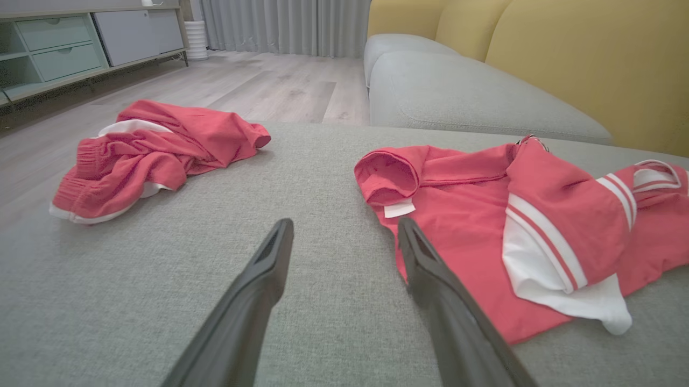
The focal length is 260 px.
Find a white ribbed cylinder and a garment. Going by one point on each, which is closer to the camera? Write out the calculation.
White ribbed cylinder: pixel (197, 54), depth ≈ 272.8 cm
Garment: pixel (166, 143), depth ≈ 26.2 cm
Depths: 26.2 < 272.8
Answer: garment
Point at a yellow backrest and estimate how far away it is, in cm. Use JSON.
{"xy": [599, 50], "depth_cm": 70.8}
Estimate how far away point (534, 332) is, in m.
0.159
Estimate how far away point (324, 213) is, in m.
0.237
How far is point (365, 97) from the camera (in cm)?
190.2
